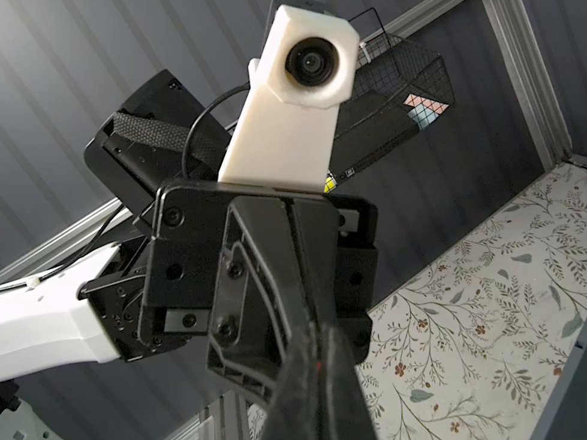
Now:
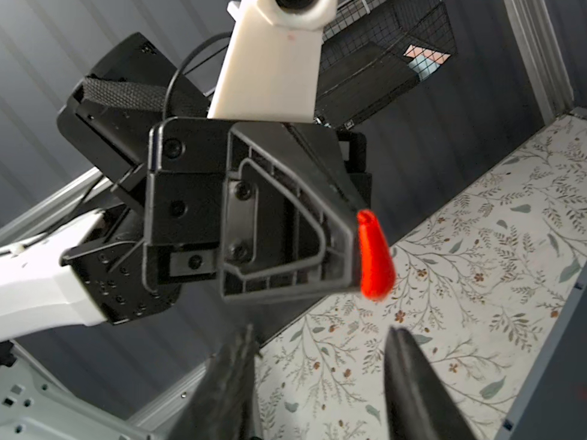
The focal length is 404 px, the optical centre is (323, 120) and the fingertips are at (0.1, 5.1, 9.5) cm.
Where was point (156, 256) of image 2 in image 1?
[152, 313]
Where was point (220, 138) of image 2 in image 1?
[220, 210]
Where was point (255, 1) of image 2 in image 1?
[266, 77]
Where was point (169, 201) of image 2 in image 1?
[167, 265]
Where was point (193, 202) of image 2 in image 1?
[190, 268]
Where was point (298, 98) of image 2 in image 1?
[309, 168]
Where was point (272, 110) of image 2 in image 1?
[282, 177]
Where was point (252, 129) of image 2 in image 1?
[249, 209]
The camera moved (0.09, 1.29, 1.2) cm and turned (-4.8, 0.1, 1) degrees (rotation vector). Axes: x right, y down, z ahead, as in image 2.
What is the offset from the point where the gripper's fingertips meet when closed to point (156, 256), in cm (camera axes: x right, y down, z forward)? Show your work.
Same point in image 1: (152, 313)
Lens distortion: small, but non-square pixels can throw off triangulation
Depth by eye ≈ 15.3 cm
Right of the camera ≈ -6.3 cm
Down from the camera ≈ 4.8 cm
From the fingertips = (right, down, depth) − fingertips = (-6.3, 4.8, 15.3) − (0.1, 5.1, 9.5) = (-6.4, -0.3, 5.8) cm
Is that point where the fingertips would close? no
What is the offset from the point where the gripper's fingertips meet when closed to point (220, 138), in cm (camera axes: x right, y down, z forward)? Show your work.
Same point in image 1: (220, 210)
Lens distortion: small, but non-square pixels can throw off triangulation
Depth by eye ≈ 15.4 cm
Right of the camera = (x − centre x) × depth ÷ focal length = (220 − 323) × 15.4 ÷ 404 = -3.9 cm
Down from the camera = (y − centre y) × depth ÷ focal length = (138 − 120) × 15.4 ÷ 404 = 0.7 cm
From the fingertips = (right, down, depth) − fingertips = (-3.9, 0.7, 15.4) − (0.1, 5.1, 9.5) = (-4.0, -4.4, 5.9) cm
Is that point where the fingertips would close? no
